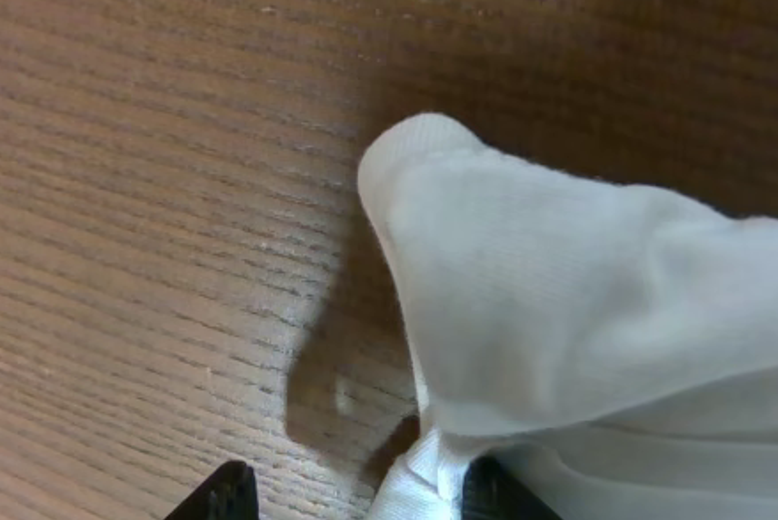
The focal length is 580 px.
Straight-line range from the fingertips to the white cloth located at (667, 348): 2.1 in.
